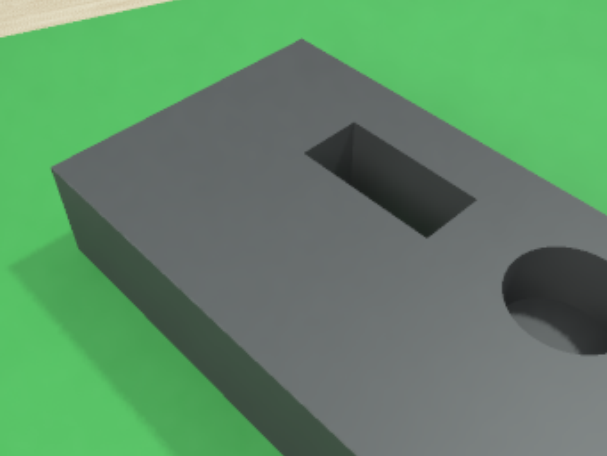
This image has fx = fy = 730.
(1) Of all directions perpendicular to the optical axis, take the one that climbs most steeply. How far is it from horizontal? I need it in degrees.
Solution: 44
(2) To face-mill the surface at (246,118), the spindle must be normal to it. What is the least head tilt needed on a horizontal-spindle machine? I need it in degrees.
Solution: 90
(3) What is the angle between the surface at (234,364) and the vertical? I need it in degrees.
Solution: 0
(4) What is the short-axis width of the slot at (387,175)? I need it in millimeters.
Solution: 28
